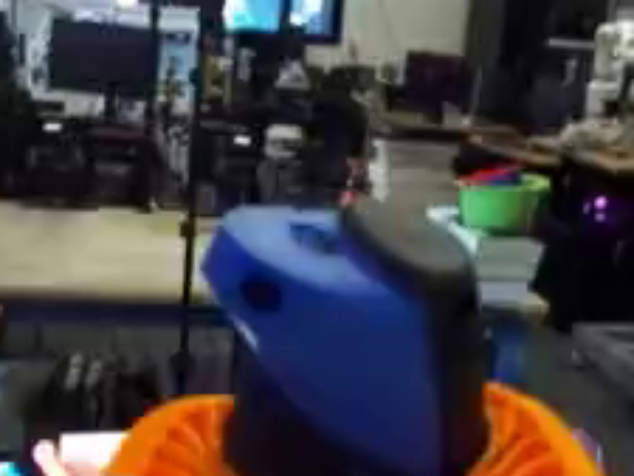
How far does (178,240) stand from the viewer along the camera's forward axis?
96.07 inches

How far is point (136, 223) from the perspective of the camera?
2571mm

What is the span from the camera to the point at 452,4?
6.444 m

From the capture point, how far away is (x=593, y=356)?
4103mm

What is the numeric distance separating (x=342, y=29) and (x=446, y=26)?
66.5cm

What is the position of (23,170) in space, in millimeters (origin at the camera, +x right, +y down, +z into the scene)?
(-1201, -273, 4292)

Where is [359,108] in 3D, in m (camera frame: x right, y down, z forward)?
(0.204, -0.616, 5.010)

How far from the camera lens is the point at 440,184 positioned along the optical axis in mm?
2591

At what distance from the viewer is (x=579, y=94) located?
17.207 feet

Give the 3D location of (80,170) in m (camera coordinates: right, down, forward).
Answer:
(-0.962, -0.270, 4.250)

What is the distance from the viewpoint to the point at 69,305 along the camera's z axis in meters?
1.971

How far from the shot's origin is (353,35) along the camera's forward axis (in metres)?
6.310

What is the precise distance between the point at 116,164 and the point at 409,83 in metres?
1.970

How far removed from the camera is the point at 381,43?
6.358 metres

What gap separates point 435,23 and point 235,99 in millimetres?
1879
